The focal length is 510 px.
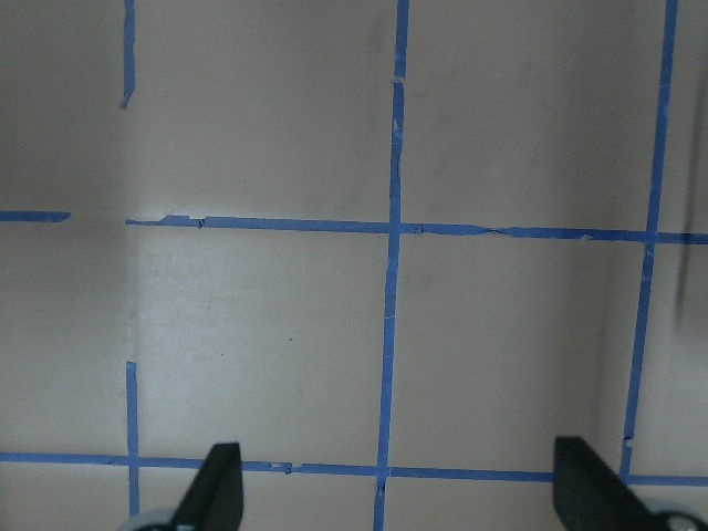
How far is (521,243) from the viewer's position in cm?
47.8

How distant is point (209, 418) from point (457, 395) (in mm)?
242

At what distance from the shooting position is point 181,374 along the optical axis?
49.7 centimetres

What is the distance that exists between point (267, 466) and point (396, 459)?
0.419 ft

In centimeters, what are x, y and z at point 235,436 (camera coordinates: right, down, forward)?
(-11.9, 16.7, 50.4)

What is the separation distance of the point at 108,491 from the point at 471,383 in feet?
1.233

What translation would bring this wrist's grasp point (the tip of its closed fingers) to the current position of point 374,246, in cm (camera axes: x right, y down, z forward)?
(0.5, -7.6, 31.9)

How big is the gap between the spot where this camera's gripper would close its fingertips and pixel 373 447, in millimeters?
364

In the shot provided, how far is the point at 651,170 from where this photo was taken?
468mm

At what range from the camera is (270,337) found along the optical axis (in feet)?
1.612

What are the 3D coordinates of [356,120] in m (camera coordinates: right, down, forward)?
(0.000, -0.132, 0.466)

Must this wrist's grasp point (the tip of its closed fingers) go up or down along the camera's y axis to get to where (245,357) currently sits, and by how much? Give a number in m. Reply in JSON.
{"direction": "down", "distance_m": 0.031}

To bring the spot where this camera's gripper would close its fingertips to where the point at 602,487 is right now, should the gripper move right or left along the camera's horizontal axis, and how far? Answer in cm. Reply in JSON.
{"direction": "right", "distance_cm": 4.4}

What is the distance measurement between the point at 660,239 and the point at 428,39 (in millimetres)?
281

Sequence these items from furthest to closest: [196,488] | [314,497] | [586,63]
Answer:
[314,497]
[586,63]
[196,488]

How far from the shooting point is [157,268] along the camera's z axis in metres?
0.484

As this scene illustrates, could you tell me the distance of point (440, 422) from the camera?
1.639 feet

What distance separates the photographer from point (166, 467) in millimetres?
508

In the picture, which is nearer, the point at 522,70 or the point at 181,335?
the point at 522,70

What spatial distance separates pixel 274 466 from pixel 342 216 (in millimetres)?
255

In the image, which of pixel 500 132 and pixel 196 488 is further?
pixel 500 132

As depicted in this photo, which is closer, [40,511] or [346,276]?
[346,276]

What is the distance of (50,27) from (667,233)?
593 millimetres

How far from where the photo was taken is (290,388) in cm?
49.7

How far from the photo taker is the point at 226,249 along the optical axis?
481mm

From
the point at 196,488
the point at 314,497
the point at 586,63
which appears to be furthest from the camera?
the point at 314,497

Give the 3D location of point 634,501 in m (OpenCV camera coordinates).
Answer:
(0.060, 0.051, 0.111)
